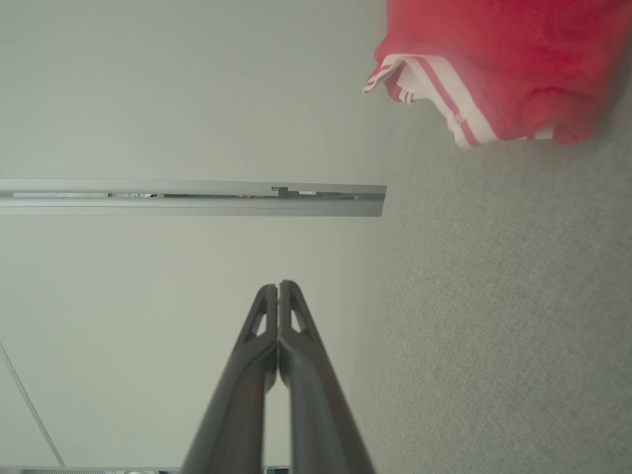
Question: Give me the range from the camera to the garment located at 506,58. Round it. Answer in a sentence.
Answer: The garment located at 506,58 appears at a camera distance of 17 centimeters.

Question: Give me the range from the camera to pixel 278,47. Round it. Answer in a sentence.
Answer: Pixel 278,47 appears at a camera distance of 60 centimeters.

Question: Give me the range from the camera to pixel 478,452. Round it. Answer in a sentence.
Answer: Pixel 478,452 appears at a camera distance of 19 centimeters.

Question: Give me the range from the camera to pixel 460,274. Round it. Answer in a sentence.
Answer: Pixel 460,274 appears at a camera distance of 23 centimeters.

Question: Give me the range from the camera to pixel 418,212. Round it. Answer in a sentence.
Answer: Pixel 418,212 appears at a camera distance of 30 centimeters.

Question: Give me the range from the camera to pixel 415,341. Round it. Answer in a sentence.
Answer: Pixel 415,341 appears at a camera distance of 29 centimeters.

